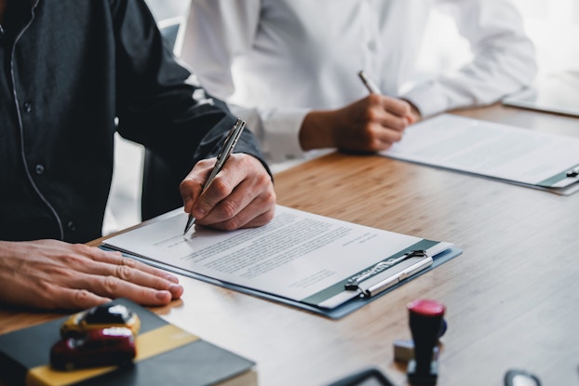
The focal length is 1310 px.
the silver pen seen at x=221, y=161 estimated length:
0.5 feet.
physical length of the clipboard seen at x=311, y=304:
1.1 feet.
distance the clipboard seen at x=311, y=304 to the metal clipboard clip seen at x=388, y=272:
0.3 feet.
